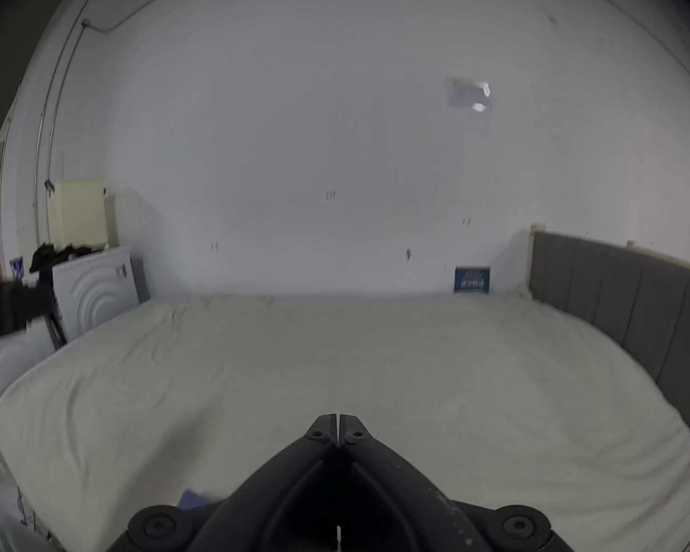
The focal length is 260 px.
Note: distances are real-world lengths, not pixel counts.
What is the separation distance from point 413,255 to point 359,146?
554 mm

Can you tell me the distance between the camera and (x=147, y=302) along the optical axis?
45.99 inches

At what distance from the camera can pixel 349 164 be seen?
3.667 feet

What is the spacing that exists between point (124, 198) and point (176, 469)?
71.02 inches

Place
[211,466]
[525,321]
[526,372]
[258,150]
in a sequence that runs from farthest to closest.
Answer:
[258,150], [525,321], [526,372], [211,466]

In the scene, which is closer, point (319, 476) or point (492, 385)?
point (319, 476)

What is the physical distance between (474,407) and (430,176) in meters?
0.98

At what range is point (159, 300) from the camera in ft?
3.92

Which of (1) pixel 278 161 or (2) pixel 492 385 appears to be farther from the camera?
(1) pixel 278 161

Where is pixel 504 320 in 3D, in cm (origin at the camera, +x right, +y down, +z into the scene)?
(53.1, 13.6, 75.4)

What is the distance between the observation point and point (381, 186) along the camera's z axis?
3.680ft

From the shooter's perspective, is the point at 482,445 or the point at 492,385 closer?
the point at 482,445

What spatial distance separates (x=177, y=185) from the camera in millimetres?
1235

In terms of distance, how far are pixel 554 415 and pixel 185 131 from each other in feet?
6.14

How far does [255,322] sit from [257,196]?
65.7 cm

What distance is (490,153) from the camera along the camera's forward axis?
1017 millimetres

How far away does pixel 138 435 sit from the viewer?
1.056 feet

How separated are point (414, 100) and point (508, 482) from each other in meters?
1.34

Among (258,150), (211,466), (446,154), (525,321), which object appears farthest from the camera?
(258,150)

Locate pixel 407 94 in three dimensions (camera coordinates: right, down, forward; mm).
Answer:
(286, -847, 1009)

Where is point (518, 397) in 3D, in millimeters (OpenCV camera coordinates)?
(344, 228, 400)

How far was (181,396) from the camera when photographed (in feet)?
1.48

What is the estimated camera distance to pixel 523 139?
969mm
